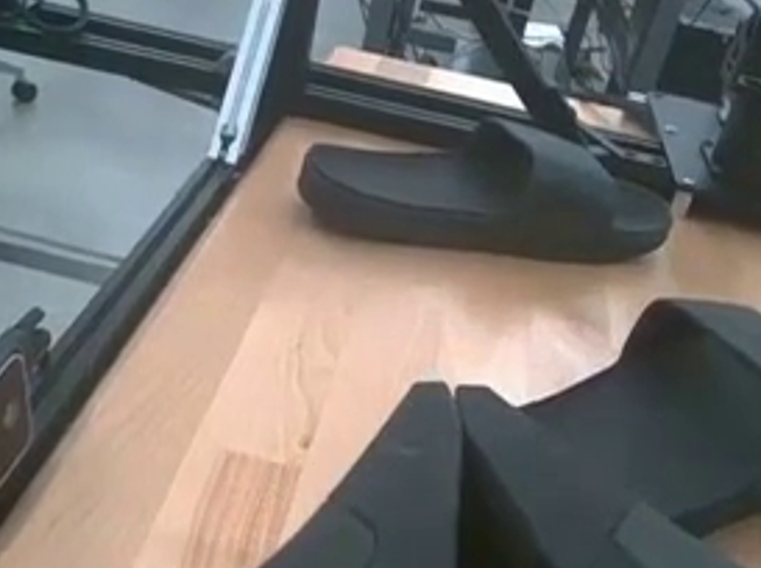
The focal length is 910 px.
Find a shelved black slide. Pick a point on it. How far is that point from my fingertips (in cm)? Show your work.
Where the fingertips would meet: pixel (441, 445), depth ~ 10.9 cm
Shelved black slide: pixel (514, 196), depth ~ 54.0 cm
Ahead = object depth - fingertip depth = 54.0 - 10.9 = 43.1 cm
Right of the fingertips ~ 8.5 cm
Down from the fingertips ~ -7.5 cm
Total distance = sqrt(ahead**2 + right**2 + down**2) = sqrt(43.1**2 + 8.5**2 + (-7.5)**2) = 44.6 cm
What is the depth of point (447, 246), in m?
0.55
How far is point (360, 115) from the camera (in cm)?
68.0
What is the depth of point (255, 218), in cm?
54.3
